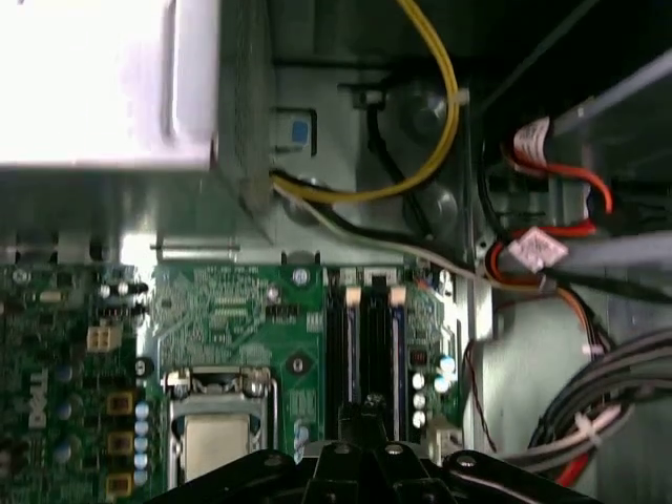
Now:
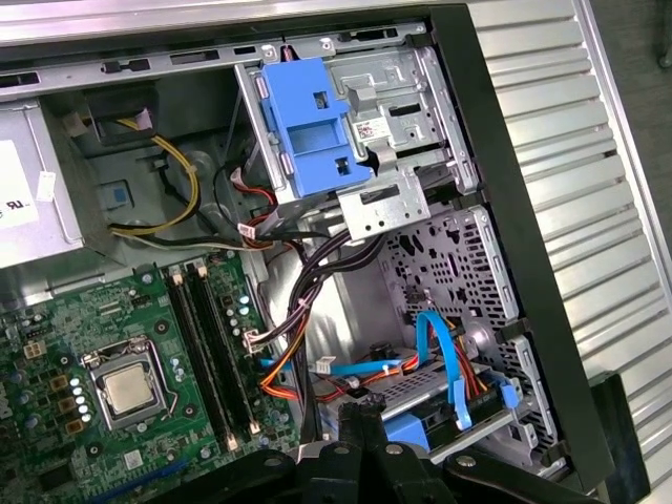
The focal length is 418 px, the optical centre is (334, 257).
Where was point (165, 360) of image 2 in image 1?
[286, 423]
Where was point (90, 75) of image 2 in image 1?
out of view
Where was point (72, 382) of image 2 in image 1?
[139, 410]
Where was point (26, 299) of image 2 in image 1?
[121, 253]
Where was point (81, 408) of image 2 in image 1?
[138, 459]
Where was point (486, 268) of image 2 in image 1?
out of view
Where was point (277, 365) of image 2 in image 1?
out of view
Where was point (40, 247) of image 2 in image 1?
[87, 130]
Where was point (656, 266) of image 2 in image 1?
out of view
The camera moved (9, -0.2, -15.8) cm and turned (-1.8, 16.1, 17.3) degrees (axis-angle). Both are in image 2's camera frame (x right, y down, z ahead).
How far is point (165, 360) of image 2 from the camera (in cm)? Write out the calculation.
Match in image 1: (286, 423)
Lens distortion: small
With the camera's turn undone = (286, 423) rotated by (1.8, -16.1, -17.3) degrees = (217, 442)
Disparity in y = 442 - 360 = 82 px
Pixels from centre = 442 - 257 = 185 px
Depth = (focal length × move down - pixels from centre × move ahead) / disparity = (418 × (-0.2) - 185 × (-15.8)) / 82 = (-83.6 - (-2923)) / 82 = 2839.4 / 82 = 34.6 cm
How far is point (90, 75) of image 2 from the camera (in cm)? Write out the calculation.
Match in image 1: out of view, so can't triangulate
Depth ≈ 21.6 cm
